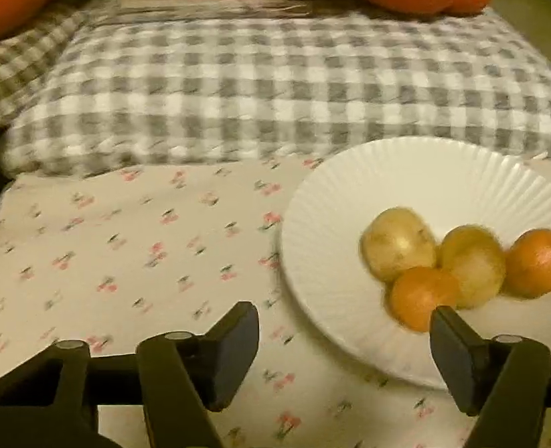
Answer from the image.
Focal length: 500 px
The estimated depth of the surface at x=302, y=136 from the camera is 40.3 centimeters.
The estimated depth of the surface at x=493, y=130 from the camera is 40.7 centimeters.
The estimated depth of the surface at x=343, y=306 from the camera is 27.4 centimeters.
